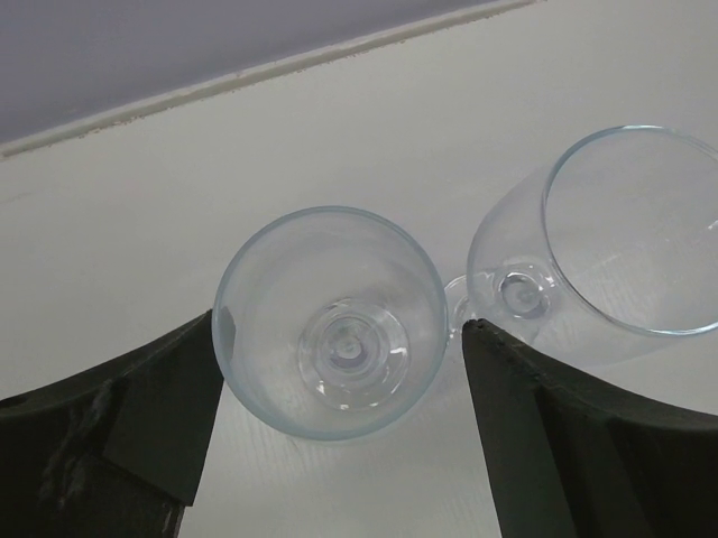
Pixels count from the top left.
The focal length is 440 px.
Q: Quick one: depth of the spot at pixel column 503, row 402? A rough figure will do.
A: 0.11 m
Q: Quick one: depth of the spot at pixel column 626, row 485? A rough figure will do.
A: 0.06 m
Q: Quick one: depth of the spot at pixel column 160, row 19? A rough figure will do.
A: 0.30 m
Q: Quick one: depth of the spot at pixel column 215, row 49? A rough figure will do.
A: 0.34 m
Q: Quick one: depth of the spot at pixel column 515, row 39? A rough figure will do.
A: 0.37 m
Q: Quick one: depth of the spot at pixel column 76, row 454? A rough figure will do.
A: 0.07 m
